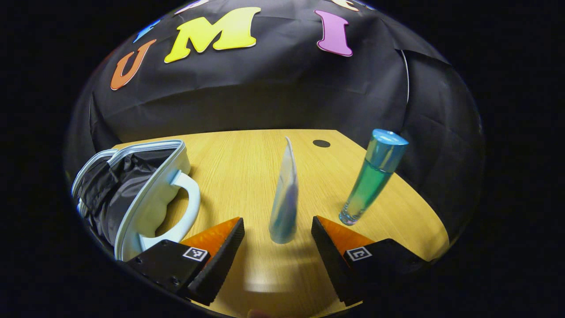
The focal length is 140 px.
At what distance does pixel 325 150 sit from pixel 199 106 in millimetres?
437

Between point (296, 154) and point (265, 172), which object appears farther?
point (296, 154)

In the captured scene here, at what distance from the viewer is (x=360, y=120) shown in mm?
496

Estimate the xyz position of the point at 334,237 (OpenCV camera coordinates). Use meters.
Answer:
(0.044, 0.072, 0.094)

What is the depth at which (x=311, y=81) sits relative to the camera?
0.398 meters

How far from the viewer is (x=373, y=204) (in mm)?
196

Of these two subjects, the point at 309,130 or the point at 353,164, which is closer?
the point at 353,164

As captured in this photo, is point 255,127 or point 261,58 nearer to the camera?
point 261,58

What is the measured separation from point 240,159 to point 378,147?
0.270m

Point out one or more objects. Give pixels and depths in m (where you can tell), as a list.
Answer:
- upright tube (284, 194)
- suitcase (145, 194)
- bottle (371, 176): 0.115 m

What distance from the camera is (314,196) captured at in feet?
0.701

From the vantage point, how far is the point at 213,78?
33.6 centimetres

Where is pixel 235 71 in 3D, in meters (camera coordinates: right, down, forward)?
(-0.144, -0.318, 0.338)

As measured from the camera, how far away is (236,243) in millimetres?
105

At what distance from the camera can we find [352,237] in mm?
89

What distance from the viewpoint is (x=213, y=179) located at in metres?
0.237

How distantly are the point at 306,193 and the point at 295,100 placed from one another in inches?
14.27

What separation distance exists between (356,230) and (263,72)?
0.501 metres
